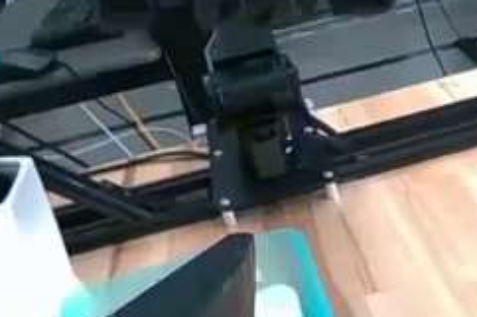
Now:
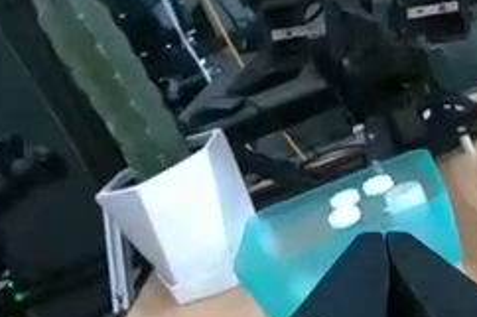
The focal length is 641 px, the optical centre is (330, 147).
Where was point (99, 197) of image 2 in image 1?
out of view
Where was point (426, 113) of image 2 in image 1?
[289, 147]
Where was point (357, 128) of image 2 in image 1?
[198, 129]
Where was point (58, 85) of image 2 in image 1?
out of view
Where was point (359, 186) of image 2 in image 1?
hidden
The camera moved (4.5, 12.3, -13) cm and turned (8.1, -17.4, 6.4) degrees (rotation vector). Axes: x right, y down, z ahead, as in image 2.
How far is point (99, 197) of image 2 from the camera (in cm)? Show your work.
Same point in image 1: out of view, so can't triangulate
Depth by eye ~ 63.5 cm
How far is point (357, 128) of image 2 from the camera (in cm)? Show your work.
Same point in image 1: (198, 129)
Lens distortion: small
With the camera's turn undone = (198, 129) rotated by (-8.1, 17.4, -6.4) degrees = (398, 224)
Parallax in y = 224 - 128 = 96 px
Pixels from centre = 224 - 147 = 77 px
Depth = (focal length * move down - pixels from centre * move ahead) / parallax = (641 * 12.3 - 77 * (-13)) / 96 = (7884.3 - (-1001)) / 96 = 8885.3 / 96 = 92.6 cm
